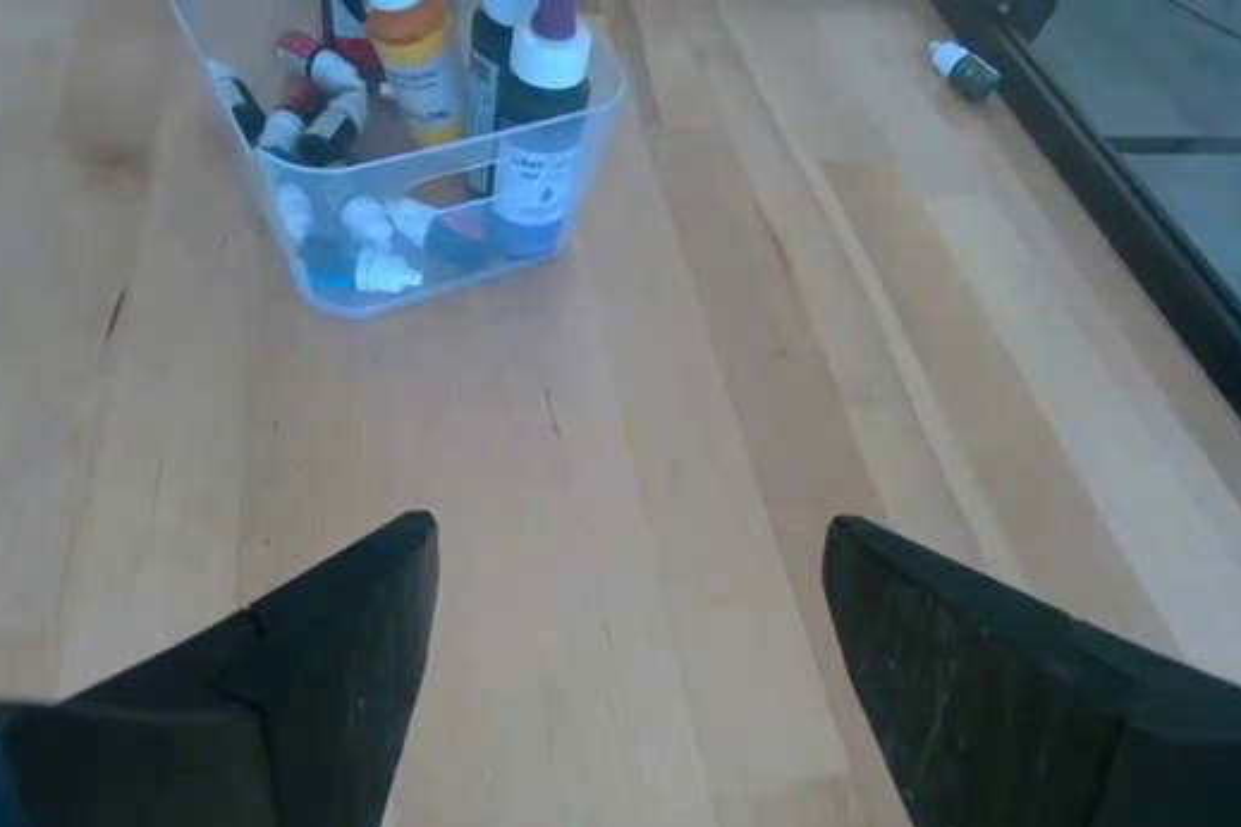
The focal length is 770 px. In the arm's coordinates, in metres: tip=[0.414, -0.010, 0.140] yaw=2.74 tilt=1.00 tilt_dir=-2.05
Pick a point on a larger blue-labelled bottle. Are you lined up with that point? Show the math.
Larger blue-labelled bottle: pixel (543, 94)
Going straight down, the gripper lands at: (531, 791)
Error right in the image ≈ -0.009 m
Error up in the image ≈ 0.209 m
Image right, in the arm's axes = (cos(yaw), sin(yaw)) = (cos(2.74), sin(2.74)) = (-0.920, 0.391)
Image up, in the arm's axes = (-sin(yaw), cos(yaw)) = (-0.391, -0.920)
Move = error right × image right + error up × image up = -0.009 × (-0.920, 0.391) + 0.209 × (-0.391, -0.920) = (-0.073, -0.196) m
New position = tip + move = (0.414, -0.010) + (-0.073, -0.196) = (0.341, -0.206) m
Distance to move = √((-0.073)² + (-0.196)²) = 0.209 m
Lined up (within 0.02 m)? 0.209 ≥ 0.02, so no
